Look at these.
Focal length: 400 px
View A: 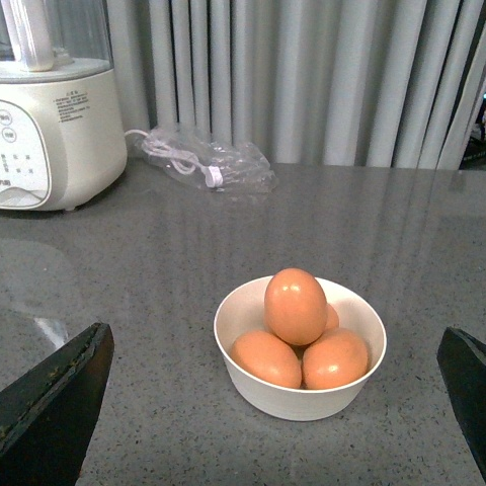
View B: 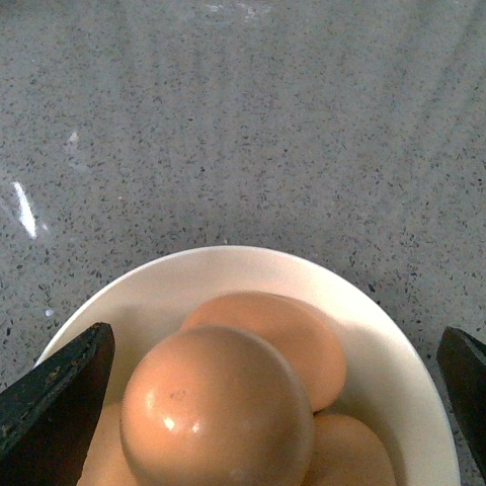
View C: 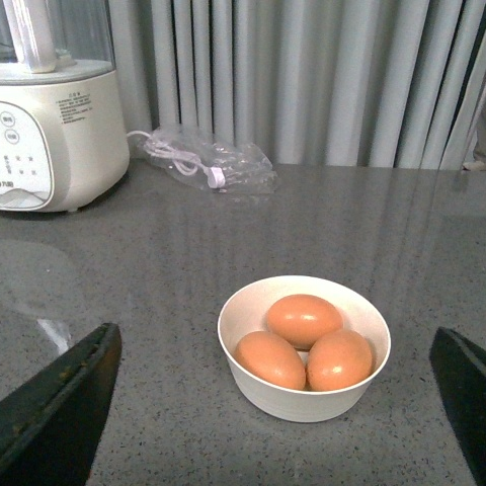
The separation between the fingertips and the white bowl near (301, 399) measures 0.161 m.
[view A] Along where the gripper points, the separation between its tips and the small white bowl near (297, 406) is 0.092 m.
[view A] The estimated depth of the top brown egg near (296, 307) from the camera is 0.261 m.
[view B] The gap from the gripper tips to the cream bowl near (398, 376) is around 0.047 m.
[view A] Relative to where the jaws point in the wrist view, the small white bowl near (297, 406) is 0.141 m down.
